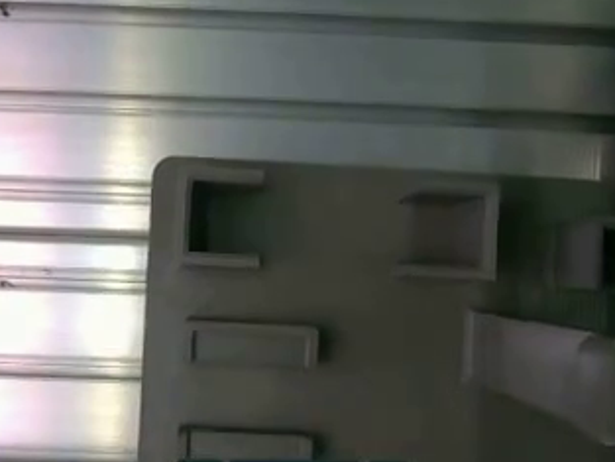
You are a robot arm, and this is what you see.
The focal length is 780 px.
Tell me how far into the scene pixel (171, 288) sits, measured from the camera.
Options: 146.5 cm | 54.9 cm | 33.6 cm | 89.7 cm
33.6 cm

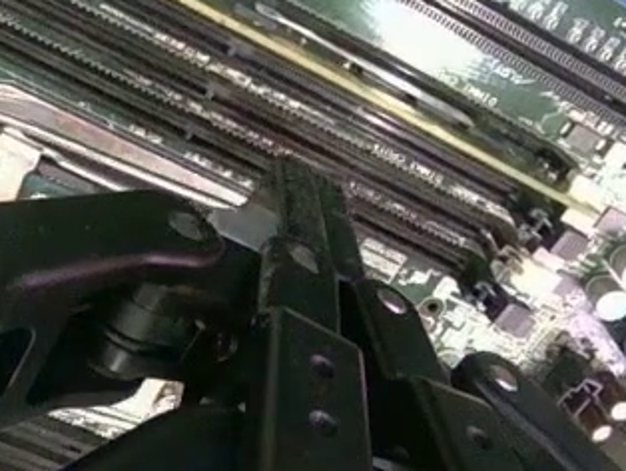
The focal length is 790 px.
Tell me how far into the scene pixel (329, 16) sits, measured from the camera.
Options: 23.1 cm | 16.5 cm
16.5 cm

